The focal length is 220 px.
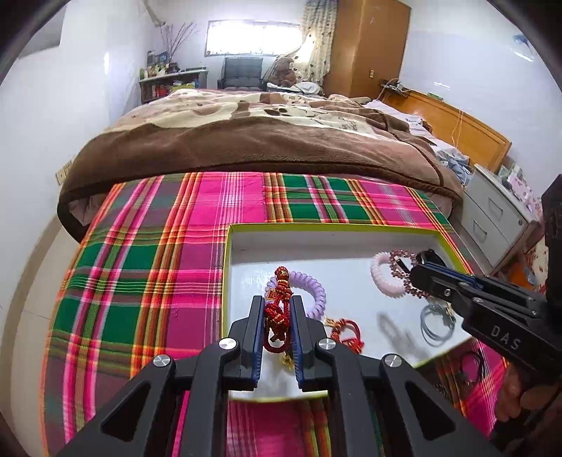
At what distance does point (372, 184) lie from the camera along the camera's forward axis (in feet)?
1.201

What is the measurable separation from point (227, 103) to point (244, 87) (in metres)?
1.523

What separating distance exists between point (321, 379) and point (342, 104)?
1.473 m

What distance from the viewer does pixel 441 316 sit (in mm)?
183

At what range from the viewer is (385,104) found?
4.732 ft

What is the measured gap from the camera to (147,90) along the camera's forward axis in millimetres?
1629

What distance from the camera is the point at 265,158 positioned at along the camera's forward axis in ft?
1.922

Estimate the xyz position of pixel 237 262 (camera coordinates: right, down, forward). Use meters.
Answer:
(-0.040, 0.016, 0.208)

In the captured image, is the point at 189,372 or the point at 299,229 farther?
the point at 299,229

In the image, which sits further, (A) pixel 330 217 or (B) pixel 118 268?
(A) pixel 330 217

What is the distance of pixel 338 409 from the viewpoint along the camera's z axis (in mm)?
48

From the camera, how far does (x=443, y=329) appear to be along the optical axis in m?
0.172

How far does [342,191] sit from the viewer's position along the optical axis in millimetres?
328

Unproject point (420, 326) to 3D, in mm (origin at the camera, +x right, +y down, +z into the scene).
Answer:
(145, 82, 174)

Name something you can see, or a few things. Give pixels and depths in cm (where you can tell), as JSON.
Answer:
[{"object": "red knotted cord", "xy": [278, 309]}, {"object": "white tray", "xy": [246, 246], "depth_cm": 21.2}]

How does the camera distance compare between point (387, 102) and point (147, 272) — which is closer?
point (147, 272)

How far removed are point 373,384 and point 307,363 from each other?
0.027m

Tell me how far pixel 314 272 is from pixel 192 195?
19.4 cm
